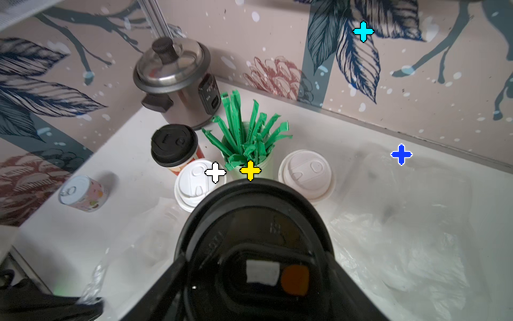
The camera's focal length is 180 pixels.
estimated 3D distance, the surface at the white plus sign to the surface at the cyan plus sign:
44.4 centimetres
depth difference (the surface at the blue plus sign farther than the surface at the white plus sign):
18.2 centimetres
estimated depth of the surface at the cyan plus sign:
41.0 centimetres
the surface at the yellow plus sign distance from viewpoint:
33.2 centimetres
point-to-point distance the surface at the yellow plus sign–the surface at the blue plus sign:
42.3 centimetres
